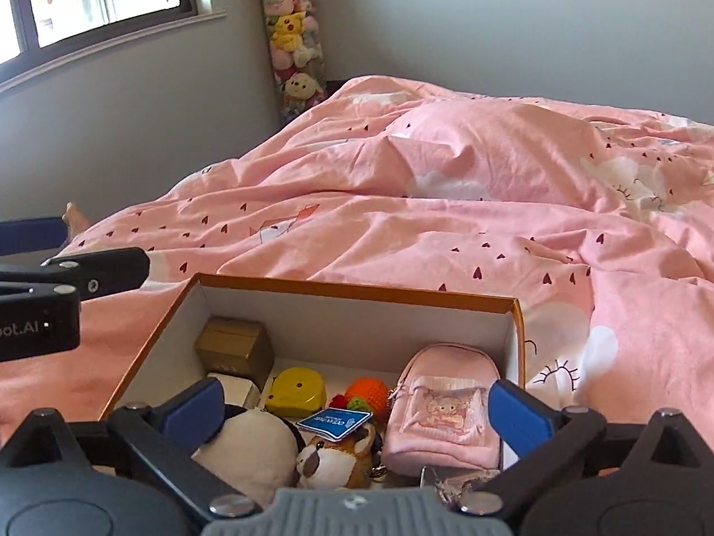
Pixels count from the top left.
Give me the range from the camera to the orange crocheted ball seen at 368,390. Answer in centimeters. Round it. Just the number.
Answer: 35
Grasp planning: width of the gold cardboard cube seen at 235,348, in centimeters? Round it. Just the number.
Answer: 6
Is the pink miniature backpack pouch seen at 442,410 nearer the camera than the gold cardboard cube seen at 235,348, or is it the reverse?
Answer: pink miniature backpack pouch
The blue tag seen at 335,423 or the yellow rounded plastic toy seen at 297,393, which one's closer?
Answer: blue tag
